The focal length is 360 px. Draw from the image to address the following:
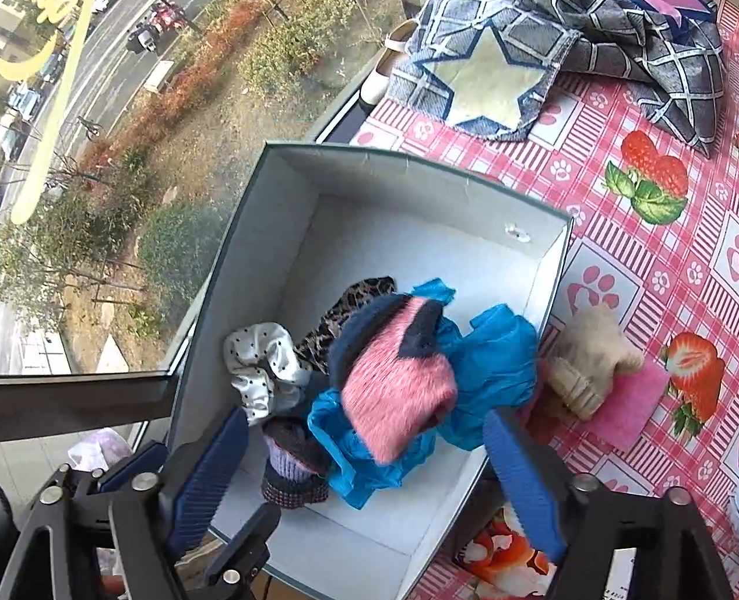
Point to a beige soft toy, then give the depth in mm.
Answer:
(588,362), 210 mm

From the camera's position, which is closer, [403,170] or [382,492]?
[403,170]

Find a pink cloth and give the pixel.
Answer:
[629, 409]

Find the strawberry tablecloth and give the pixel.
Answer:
(711,239)

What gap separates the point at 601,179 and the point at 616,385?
0.17m

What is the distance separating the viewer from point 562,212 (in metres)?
0.17

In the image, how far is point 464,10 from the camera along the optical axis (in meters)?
0.26

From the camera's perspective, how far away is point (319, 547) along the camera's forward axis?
234 mm

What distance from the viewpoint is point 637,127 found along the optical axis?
0.24 m

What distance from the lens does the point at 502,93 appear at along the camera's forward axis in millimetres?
265

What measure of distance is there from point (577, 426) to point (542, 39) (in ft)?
1.06

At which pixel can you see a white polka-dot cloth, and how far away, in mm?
(260, 365), 254 mm

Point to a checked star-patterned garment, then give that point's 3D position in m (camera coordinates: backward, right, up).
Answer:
[536, 31], at (-0.219, 0.143, 0.232)

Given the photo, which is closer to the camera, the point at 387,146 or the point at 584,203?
the point at 584,203

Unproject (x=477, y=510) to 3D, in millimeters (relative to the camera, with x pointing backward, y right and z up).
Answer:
(-252, 90, -174)

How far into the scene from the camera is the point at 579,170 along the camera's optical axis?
25.4 centimetres

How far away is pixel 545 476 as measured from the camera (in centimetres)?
7.5

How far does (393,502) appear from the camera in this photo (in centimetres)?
27.1

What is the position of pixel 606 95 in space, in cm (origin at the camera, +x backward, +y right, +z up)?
(-24.7, 22.6, 19.7)

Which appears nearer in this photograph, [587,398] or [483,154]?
[587,398]

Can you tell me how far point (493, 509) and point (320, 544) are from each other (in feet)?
0.47

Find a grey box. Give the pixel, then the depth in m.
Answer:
(396,163), 0.212 m

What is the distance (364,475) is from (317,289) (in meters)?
0.16
